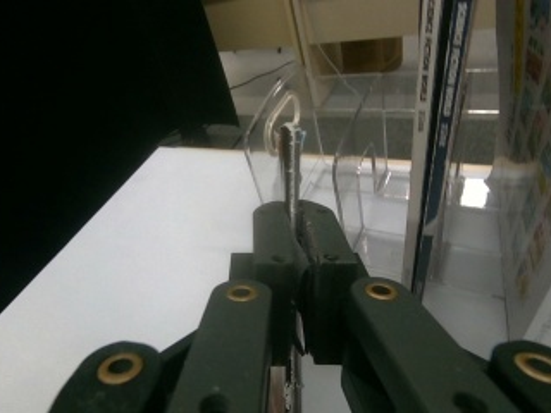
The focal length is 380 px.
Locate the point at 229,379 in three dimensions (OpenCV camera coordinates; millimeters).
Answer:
(-6, 23, 50)

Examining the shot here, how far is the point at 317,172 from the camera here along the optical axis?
0.481 metres

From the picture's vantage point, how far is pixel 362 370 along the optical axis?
7.2cm

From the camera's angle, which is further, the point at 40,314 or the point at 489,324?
the point at 40,314

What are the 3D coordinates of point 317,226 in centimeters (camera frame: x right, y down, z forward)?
(1.0, 0.5, 9.5)

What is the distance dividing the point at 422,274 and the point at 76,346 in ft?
1.130

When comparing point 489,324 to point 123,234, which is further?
point 123,234

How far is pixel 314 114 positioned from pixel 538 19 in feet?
0.761

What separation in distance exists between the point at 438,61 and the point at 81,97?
1.440 meters

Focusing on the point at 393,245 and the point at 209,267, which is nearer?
the point at 393,245

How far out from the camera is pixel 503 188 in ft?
1.120

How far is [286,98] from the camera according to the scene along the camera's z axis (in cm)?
36.7

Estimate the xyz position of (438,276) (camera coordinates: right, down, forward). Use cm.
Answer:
(14.4, 6.2, 33.8)

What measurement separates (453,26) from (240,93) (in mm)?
2139

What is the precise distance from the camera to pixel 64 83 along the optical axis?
1255 mm

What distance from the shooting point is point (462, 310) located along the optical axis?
1.023 ft

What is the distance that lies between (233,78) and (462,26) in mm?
2349

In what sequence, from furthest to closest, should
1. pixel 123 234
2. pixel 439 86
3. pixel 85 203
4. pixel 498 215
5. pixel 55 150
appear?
pixel 85 203
pixel 55 150
pixel 123 234
pixel 498 215
pixel 439 86

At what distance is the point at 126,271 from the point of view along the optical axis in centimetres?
44.1

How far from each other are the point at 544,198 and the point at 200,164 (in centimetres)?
43.6

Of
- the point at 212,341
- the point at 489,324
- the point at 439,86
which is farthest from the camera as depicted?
the point at 489,324

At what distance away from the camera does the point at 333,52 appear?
1.832 m

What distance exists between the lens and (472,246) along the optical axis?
1.152 ft
